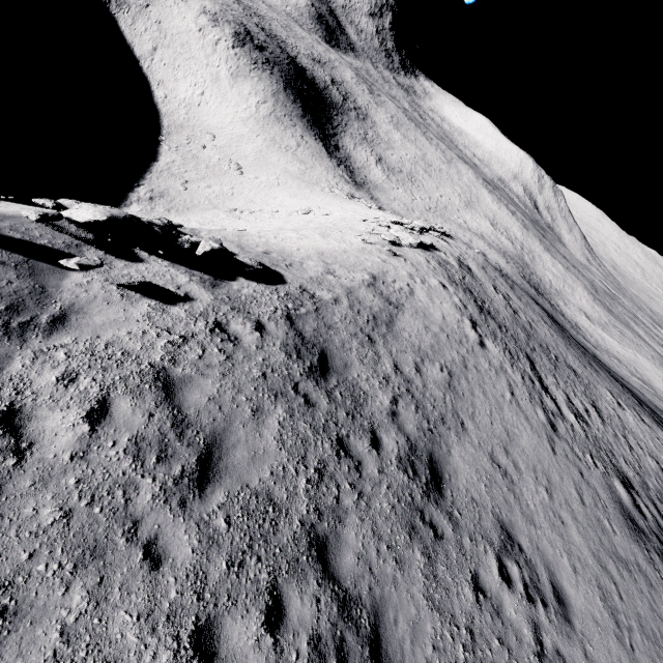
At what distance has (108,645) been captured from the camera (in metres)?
3.87

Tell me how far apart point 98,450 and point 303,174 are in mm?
59105

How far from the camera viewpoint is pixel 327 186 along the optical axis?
54.1 metres

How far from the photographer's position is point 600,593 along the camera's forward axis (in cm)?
918

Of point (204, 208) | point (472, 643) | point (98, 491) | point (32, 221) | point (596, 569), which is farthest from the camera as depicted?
point (204, 208)

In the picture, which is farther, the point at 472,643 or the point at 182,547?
the point at 472,643

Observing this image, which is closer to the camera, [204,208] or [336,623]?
[336,623]

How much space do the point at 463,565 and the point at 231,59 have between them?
8212 cm

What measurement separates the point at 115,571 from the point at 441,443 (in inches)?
316

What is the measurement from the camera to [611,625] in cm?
861

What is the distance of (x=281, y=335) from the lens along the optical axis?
8961mm

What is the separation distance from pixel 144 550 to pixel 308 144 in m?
72.0

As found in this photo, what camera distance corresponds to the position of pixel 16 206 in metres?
10.5

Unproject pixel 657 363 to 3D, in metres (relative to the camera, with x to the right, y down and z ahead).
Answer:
(70.09, 6.80, 71.31)

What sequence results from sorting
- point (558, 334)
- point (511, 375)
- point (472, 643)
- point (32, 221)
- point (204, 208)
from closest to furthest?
point (472, 643) → point (32, 221) → point (511, 375) → point (558, 334) → point (204, 208)

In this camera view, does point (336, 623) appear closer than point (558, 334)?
Yes

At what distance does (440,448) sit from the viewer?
9.48 meters

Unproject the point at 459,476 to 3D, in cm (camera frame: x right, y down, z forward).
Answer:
(352, 398, 913)

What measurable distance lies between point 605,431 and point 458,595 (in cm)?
1654

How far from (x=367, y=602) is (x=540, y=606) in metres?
5.01

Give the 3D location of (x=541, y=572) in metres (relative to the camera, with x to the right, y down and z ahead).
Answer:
(5.35, 6.14, 8.45)

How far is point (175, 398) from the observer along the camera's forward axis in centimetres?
622

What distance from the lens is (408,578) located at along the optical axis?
21.0 feet
